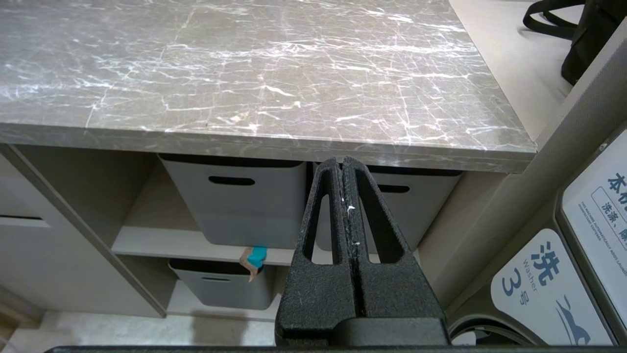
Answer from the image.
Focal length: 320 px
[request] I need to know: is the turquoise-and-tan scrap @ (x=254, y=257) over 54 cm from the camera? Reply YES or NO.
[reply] YES
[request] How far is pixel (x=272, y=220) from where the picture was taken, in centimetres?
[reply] Approx. 65.2 cm
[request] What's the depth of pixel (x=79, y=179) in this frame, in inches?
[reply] Approx. 24.7 in
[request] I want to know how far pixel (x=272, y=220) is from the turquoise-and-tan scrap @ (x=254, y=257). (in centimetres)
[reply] Approx. 13.4 cm
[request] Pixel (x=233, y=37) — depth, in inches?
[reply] Approx. 21.6 in
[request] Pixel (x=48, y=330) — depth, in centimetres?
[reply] Approx. 103.3 cm
